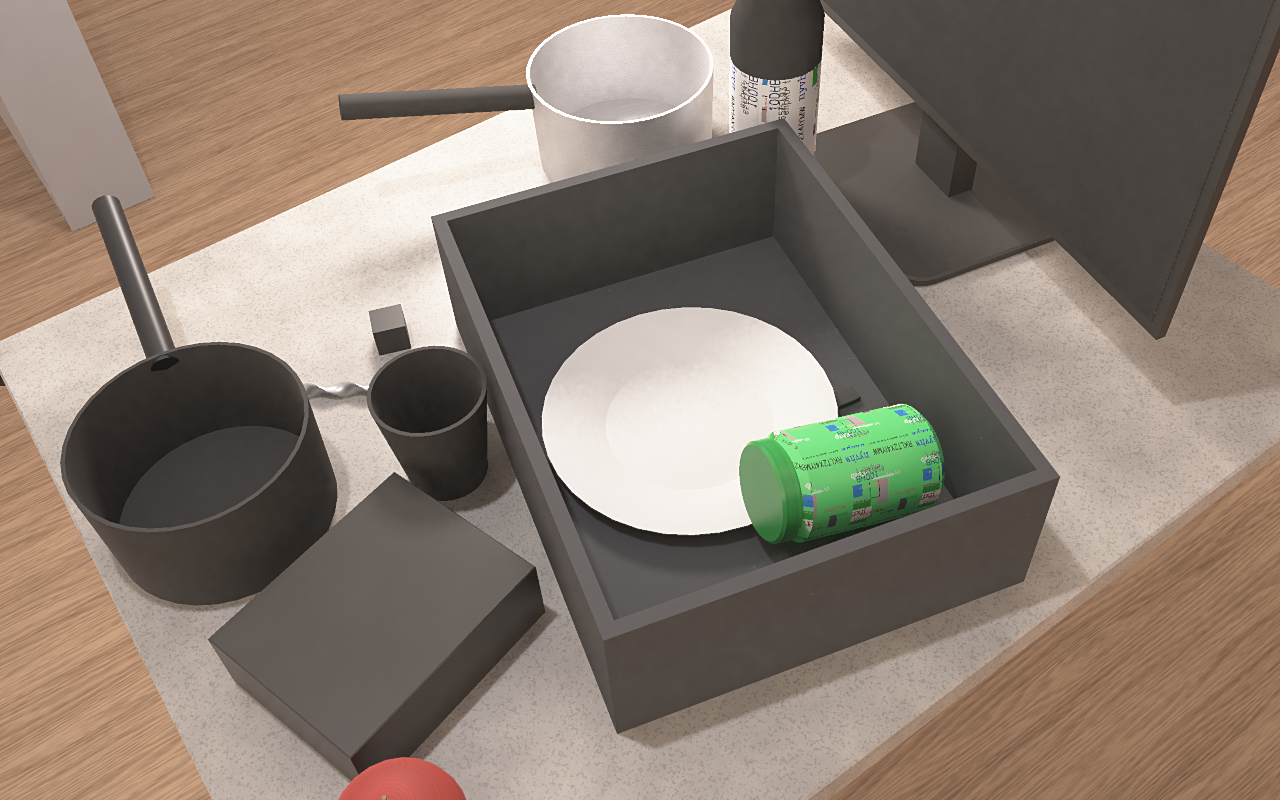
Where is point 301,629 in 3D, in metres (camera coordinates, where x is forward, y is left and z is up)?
(0.781, 0.217, -0.147)

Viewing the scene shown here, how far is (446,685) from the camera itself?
778 millimetres

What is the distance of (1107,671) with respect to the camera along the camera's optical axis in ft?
5.00

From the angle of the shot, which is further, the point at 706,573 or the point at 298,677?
the point at 706,573

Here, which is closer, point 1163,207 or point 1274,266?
point 1163,207

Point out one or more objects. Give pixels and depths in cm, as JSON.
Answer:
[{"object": "cube", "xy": [389, 329], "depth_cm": 99.7}, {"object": "pot", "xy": [590, 87], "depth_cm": 120.8}]

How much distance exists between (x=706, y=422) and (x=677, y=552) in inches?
4.67

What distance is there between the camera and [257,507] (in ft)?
2.67

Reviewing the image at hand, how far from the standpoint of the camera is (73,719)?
5.093 ft

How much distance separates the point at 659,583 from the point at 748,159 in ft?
1.21

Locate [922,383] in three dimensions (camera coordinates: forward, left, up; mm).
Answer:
(879, -203, 12)

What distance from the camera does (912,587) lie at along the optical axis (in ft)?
2.59

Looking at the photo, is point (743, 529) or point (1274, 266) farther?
point (1274, 266)

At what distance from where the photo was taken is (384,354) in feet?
3.33

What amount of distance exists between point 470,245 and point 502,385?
0.18m

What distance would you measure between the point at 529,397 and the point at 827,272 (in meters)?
0.26

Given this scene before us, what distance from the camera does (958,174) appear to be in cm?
107.7

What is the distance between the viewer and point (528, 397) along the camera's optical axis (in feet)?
3.19
